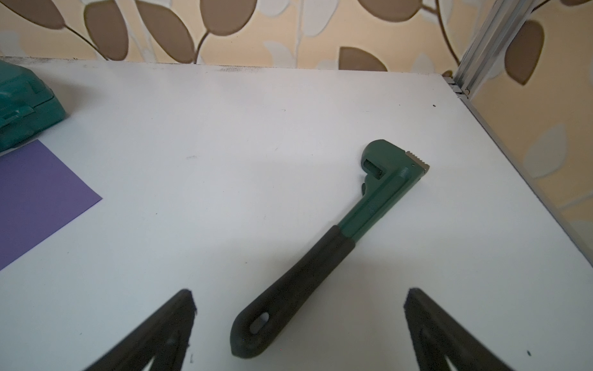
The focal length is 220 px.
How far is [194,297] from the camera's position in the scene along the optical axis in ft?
0.521

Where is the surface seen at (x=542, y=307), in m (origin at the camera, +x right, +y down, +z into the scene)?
(0.186, 0.086, 0.166)

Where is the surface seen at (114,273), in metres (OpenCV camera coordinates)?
(-0.141, 0.063, 0.166)

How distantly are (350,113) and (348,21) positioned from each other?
176mm

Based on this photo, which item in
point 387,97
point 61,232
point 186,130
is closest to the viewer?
point 61,232

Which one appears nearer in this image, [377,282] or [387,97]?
[377,282]

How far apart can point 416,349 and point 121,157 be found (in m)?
0.305

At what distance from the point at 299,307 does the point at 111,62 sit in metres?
0.504

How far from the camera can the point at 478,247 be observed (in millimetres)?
192

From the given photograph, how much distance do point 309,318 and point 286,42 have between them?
15.74 inches

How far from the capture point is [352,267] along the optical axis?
17.5 centimetres

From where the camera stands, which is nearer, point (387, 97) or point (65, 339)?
point (65, 339)

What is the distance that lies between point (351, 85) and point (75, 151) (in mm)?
384

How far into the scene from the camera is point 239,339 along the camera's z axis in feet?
0.468

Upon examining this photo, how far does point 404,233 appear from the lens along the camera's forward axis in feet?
0.640

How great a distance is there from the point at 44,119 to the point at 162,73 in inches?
6.68

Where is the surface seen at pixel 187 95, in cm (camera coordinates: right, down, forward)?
(-16.8, -12.8, 32.7)

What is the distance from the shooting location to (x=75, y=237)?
0.600 ft

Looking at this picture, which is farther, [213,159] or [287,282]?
[213,159]

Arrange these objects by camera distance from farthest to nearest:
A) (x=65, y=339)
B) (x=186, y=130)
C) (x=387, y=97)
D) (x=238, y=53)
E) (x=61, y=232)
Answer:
1. (x=238, y=53)
2. (x=387, y=97)
3. (x=186, y=130)
4. (x=61, y=232)
5. (x=65, y=339)

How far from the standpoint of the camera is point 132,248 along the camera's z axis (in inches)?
7.05

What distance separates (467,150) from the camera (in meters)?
0.282

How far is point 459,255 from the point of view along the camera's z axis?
18.7cm
